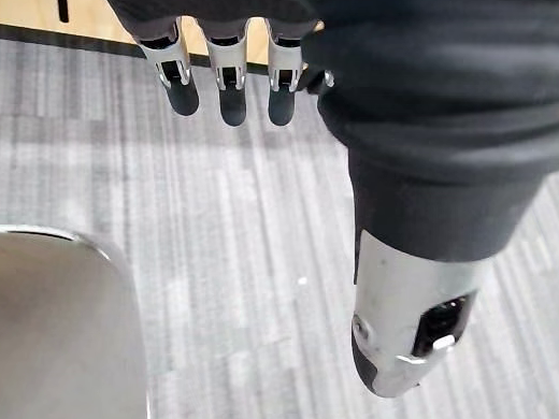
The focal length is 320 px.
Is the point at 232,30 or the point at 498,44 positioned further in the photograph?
the point at 232,30

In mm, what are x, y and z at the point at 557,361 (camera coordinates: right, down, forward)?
(826, 452, 1011)

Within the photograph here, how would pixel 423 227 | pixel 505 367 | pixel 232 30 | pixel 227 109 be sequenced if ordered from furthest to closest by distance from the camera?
pixel 505 367, pixel 227 109, pixel 232 30, pixel 423 227

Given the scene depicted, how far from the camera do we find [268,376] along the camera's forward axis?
2.144 feet

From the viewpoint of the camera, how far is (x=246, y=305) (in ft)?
2.233

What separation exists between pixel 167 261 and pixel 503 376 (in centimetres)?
94.9

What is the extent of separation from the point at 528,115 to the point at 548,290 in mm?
1325

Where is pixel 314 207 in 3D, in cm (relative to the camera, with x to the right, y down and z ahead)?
(8.8, -0.5, 82.6)

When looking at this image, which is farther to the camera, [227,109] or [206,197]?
[206,197]

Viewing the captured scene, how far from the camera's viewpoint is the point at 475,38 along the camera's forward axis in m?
0.047

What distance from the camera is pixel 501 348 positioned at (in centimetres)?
94.6

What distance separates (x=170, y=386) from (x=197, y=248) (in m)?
0.251

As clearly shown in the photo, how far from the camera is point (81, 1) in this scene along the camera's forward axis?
568 mm

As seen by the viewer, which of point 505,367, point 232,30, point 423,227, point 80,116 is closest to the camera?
point 423,227

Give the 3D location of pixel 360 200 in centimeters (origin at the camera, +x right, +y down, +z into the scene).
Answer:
(1.9, -0.2, 7.7)

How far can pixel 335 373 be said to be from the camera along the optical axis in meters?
0.720

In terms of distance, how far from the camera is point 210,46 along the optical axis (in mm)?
143

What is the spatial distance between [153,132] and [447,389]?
3.094 feet

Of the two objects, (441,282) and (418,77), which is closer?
(418,77)

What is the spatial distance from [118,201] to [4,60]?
1.163 ft

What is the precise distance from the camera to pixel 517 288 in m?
1.023

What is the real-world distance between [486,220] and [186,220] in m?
0.660

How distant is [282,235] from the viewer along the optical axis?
766mm
